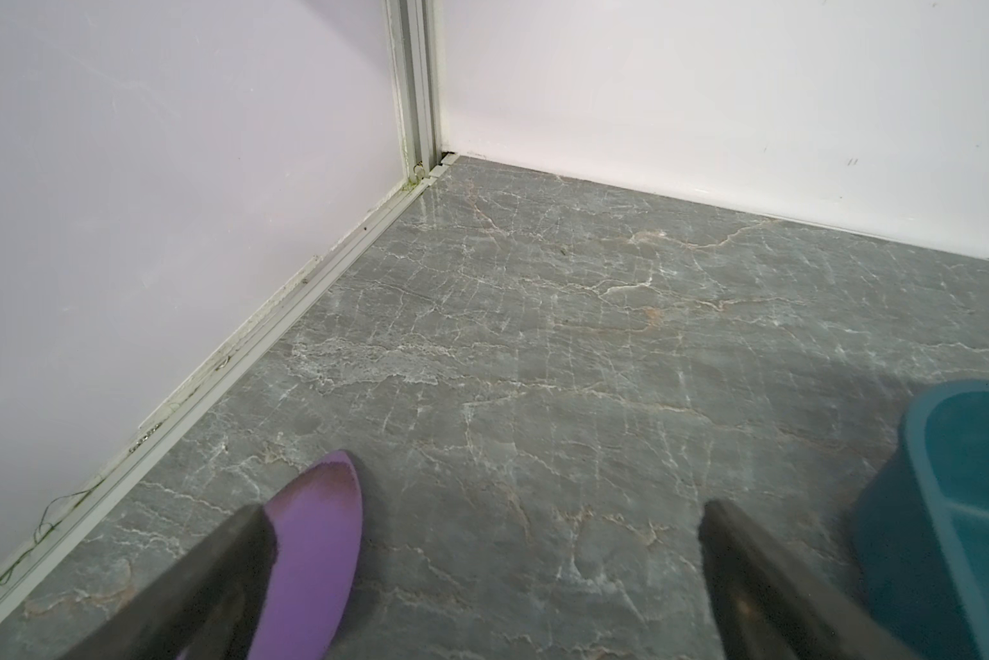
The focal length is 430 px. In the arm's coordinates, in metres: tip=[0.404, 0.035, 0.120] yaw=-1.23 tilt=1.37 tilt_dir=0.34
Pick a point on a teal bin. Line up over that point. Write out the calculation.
Teal bin: pixel (971, 508)
Where the gripper would land: below the picture
Error right in the picture ≈ 0.214 m
Error up in the picture ≈ 0.045 m
Picture right, in the arm's axes = (cos(yaw), sin(yaw)) = (cos(-1.23), sin(-1.23)) = (0.334, -0.942)
Picture up, in the arm's axes = (-sin(yaw), cos(yaw)) = (0.942, 0.334)
Move = error right × picture right + error up × picture up = 0.214 × (0.334, -0.942) + 0.045 × (0.942, 0.334) = (0.114, -0.187) m
Goal = tip + move = (0.404, 0.035) + (0.114, -0.187) = (0.518, -0.152) m
Length of the move = √(0.114² + (-0.187)²) = 0.219 m
Lined up before moving (within 0.02 m)? 0.219 ≥ 0.02, so no
